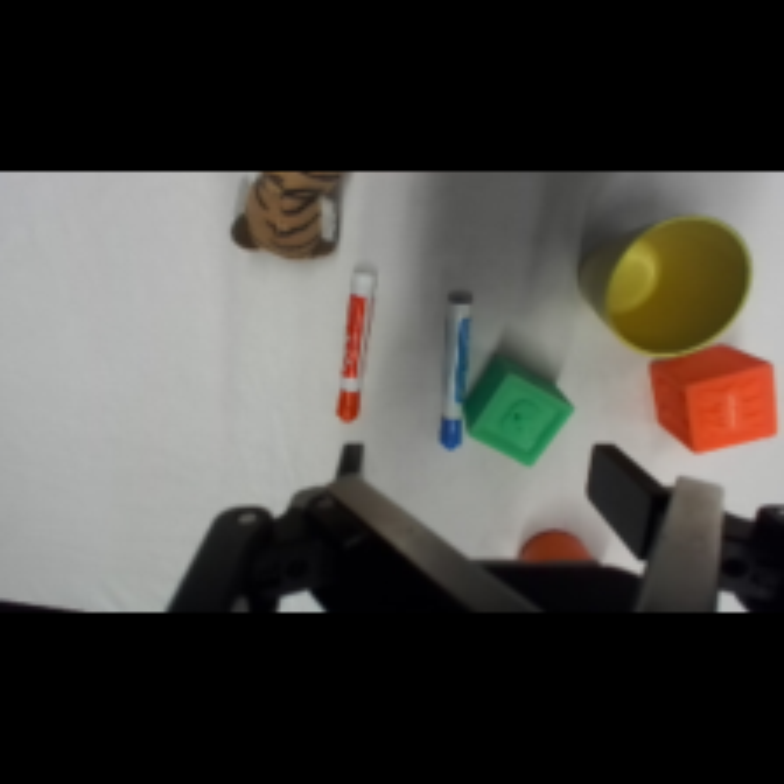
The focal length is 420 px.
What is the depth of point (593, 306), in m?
0.283
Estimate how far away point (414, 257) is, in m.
0.319
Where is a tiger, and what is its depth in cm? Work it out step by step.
Pixel: (288, 211)
Edges: (239, 215), (337, 215)
Apparent size = 337 - 239 = 98 px
Physical size ≈ 6.4 cm
Depth = focal length · physical size / apparent size = 420 · 6.4 / 98 = 27.4 cm
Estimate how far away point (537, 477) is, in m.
0.374
